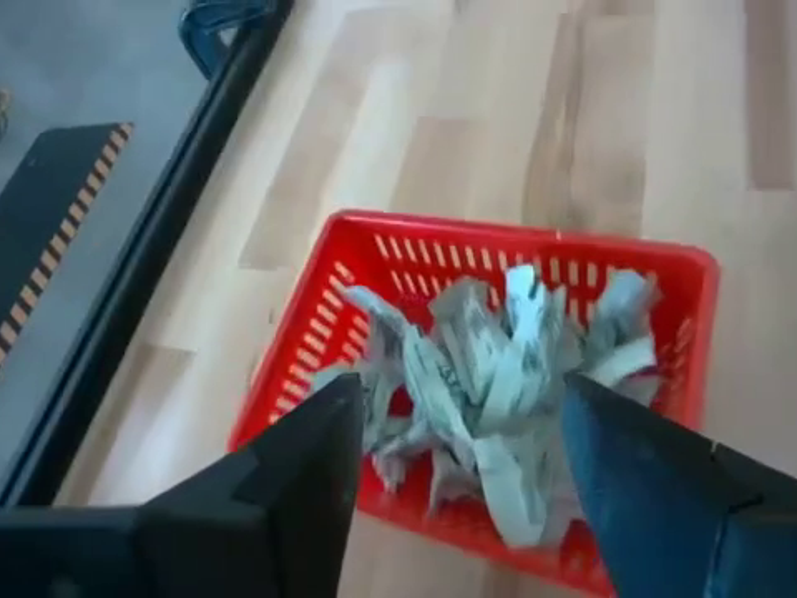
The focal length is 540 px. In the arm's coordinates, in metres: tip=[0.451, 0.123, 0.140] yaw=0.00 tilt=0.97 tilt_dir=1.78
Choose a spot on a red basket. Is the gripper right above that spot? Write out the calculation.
Red basket: at (660, 266)
Going straight down, the gripper lands at: (514, 490)
Offset right in the picture ≈ 0.058 m
Offset up in the picture ≈ 0.070 m
Picture right, in the arm's axes = (cos(yaw), sin(yaw)) = (cos(0.00), sin(0.00)) = (1.000, 0.000)
Picture up, in the arm's axes = (-sin(yaw), cos(yaw)) = (0.000, 1.000)
Move = offset right * picture right + offset up * picture up = 0.058 * (1.000, 0.000) + 0.070 * (0.000, 1.000) = (0.058, 0.070) m
New position = tip + move = (0.451, 0.123) + (0.058, 0.070) = (0.509, 0.193) m
Length of the move = sqrt(0.058^2 + 0.070^2) = 0.091 m
Lined up (within 0.02 m)? 0.091 >= 0.02, so no
